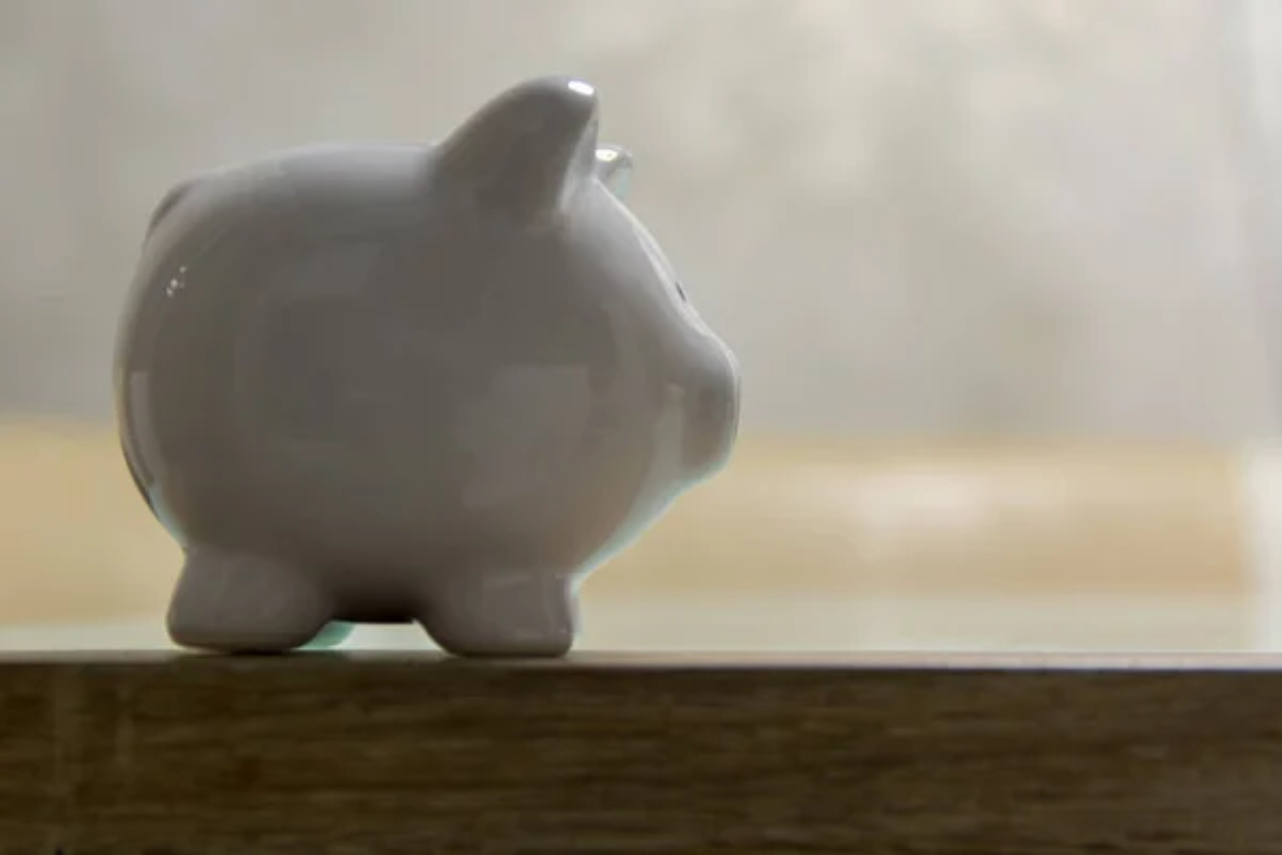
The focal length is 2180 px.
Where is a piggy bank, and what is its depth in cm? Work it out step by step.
Position in the image: (411, 385)
Edge pixels: (137, 484), (680, 287)
Apparent span = sqrt((680 - 137)^2 + (484 - 287)^2) = 578 px
Physical span: about 10.7 cm
Distance from the camera = focal length * physical span / apparent span = 2180 * 10.7 / 578 = 40.4 cm
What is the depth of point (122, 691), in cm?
37.0
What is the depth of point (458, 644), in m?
0.406
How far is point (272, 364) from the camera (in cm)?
39.7
